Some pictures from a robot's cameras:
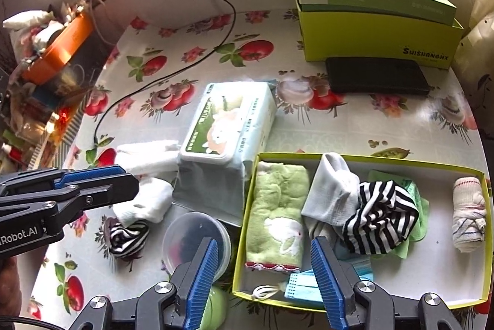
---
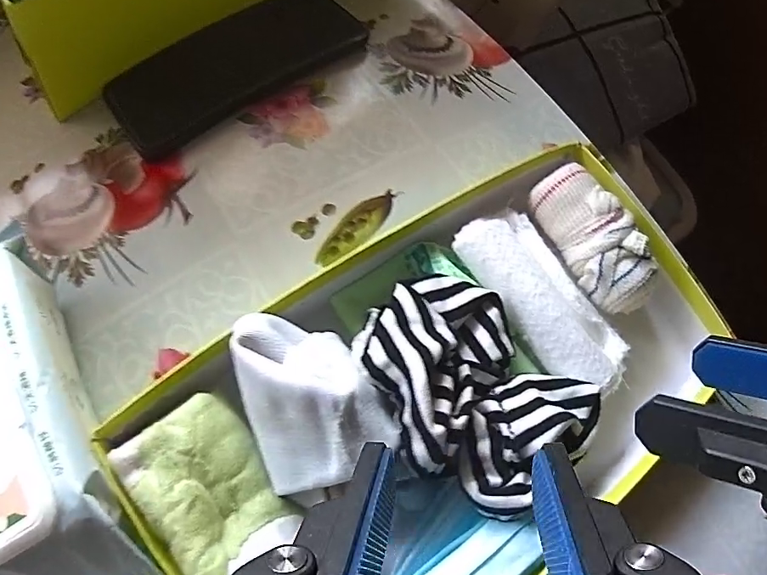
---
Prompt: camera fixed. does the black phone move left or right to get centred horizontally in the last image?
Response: right

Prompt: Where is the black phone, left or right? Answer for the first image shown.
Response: right

